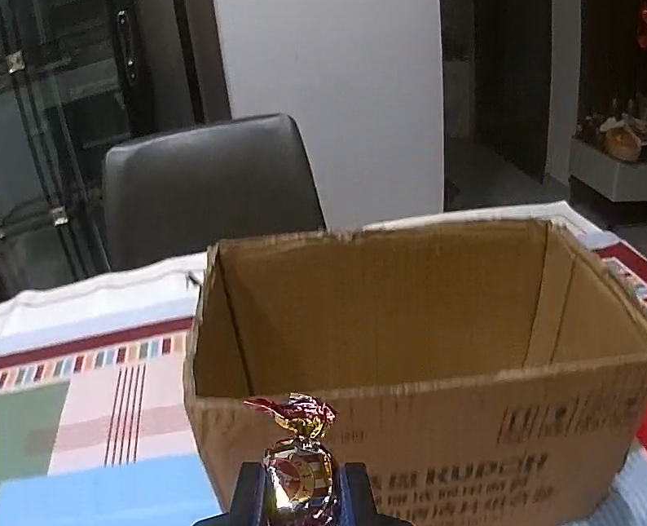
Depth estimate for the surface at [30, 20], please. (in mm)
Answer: That's 1109 mm.
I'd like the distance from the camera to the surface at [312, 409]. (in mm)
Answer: 130 mm from the camera.
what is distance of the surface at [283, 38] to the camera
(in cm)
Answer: I'd say 120.2 cm.
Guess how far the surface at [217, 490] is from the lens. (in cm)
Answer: That's 21.9 cm.
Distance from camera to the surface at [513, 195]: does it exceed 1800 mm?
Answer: Yes
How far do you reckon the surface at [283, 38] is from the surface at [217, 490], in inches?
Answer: approx 47.3 in
